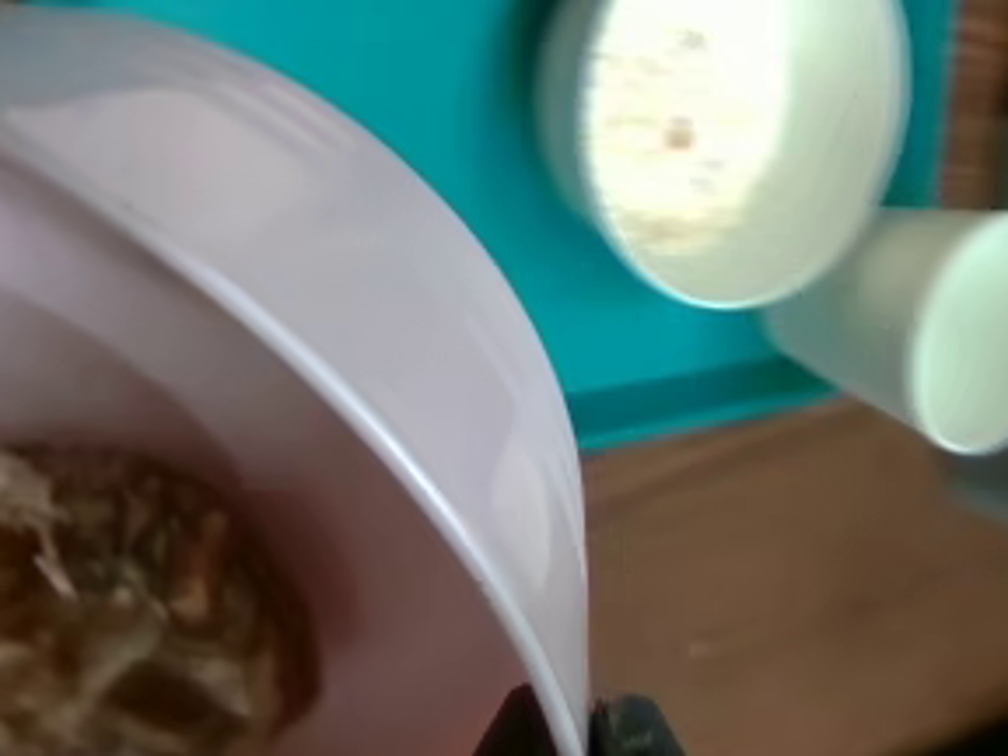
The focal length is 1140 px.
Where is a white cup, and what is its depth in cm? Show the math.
Position in the image: (939, 323)
Edges: (880, 407), (994, 214)
Size in pixels = √((994 - 880)² + (407 - 214)²) = 224 px
Actual size ≈ 6.7 cm
Depth = focal length × actual size / size in pixels = 1140 × 6.7 / 224 = 34.1 cm
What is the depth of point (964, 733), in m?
0.55
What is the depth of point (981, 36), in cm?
44.3
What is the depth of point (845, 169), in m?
0.37
